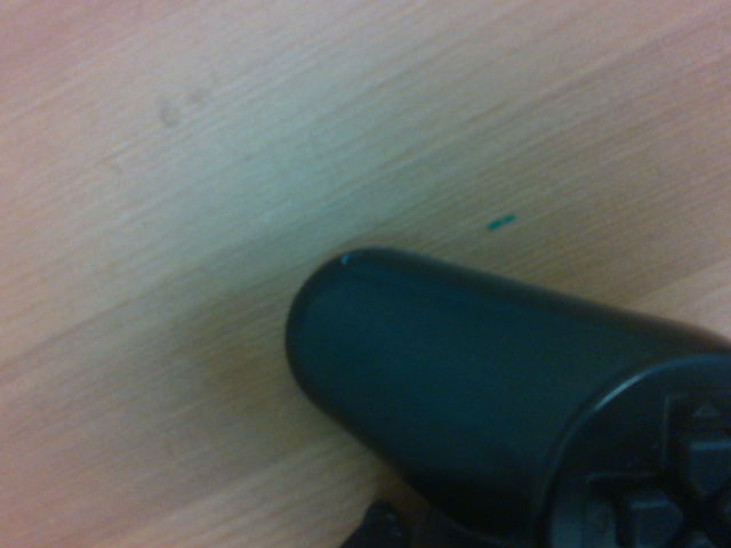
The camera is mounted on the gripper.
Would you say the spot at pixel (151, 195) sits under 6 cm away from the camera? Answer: no
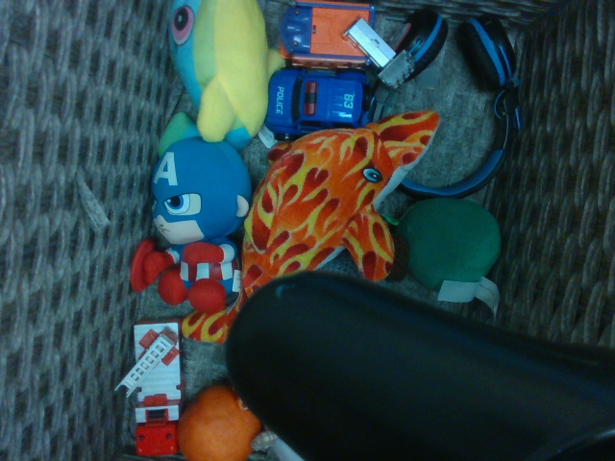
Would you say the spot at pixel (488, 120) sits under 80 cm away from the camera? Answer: yes
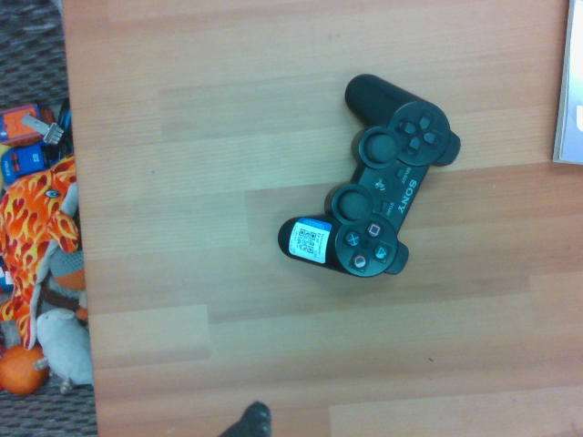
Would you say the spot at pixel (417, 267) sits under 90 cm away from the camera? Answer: yes
